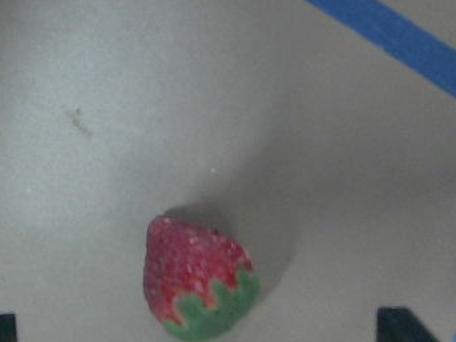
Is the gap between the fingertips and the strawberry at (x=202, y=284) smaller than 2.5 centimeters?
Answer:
Yes.
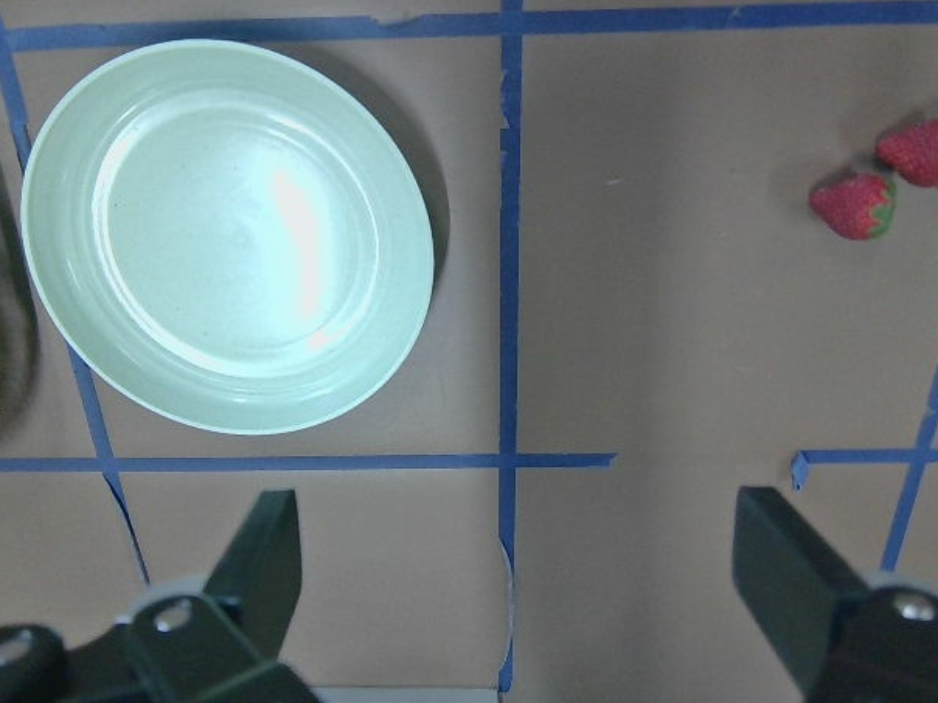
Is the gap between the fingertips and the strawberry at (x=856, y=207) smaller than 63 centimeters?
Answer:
Yes.
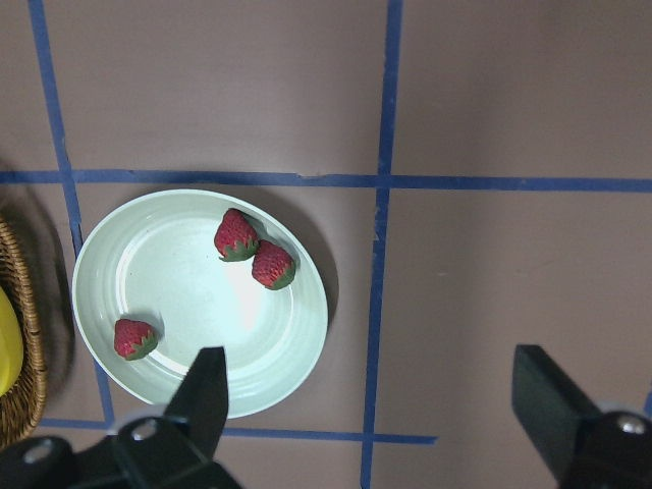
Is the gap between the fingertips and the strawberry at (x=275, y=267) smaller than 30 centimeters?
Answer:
Yes.
